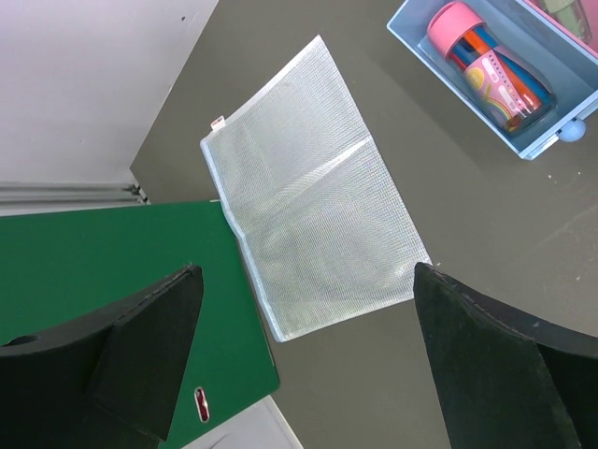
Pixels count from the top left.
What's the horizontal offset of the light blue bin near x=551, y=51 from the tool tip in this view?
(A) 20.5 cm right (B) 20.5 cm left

(A) 20.5 cm right

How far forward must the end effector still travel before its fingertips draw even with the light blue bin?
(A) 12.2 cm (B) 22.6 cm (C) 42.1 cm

(B) 22.6 cm

